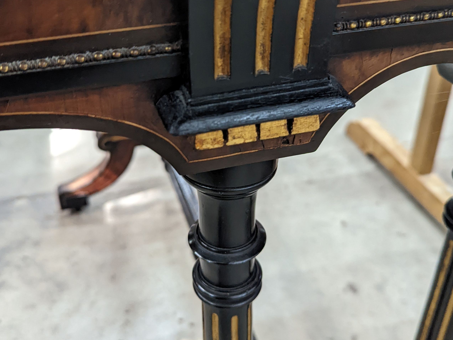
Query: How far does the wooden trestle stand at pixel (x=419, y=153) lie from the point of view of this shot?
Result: Roughly 45.1 in.
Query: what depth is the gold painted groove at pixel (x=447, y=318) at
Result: Roughly 25.0 in.
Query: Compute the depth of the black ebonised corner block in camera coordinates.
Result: Roughly 16.2 in.
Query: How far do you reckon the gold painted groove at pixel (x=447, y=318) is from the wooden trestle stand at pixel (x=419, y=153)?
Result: Roughly 21.1 in.
